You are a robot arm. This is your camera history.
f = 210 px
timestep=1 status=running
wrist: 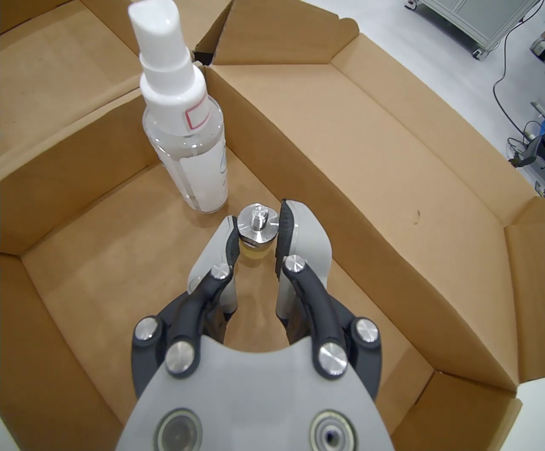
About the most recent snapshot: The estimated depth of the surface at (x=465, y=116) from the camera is 51.2 inches.
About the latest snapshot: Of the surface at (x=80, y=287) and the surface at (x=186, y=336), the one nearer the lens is the surface at (x=186, y=336).
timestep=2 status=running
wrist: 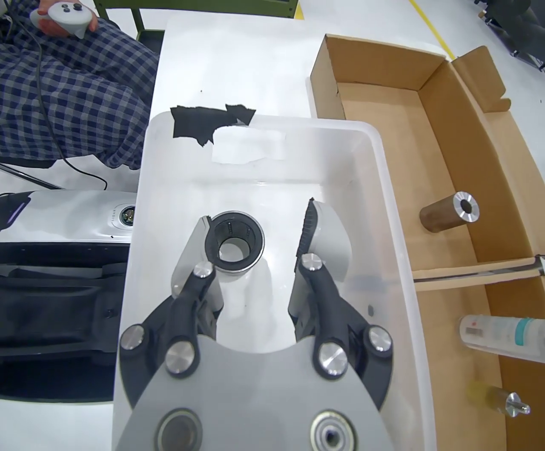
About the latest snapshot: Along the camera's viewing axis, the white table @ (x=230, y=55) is 13.0 inches out.
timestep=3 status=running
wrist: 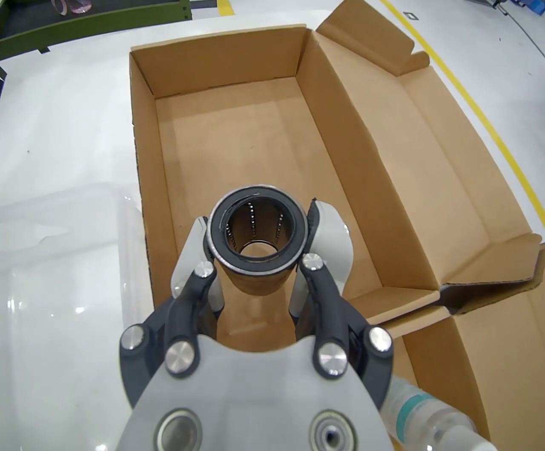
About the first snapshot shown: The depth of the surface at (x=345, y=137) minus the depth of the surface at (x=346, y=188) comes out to 1.4 inches.
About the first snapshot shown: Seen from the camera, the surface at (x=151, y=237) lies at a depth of 7.0 inches.
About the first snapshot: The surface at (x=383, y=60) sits 10.2 inches from the camera.
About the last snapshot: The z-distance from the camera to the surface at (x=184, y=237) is 8.6 inches.
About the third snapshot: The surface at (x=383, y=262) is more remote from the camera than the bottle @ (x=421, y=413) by 3.6 inches.
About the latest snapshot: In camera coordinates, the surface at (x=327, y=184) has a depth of 9.7 inches.
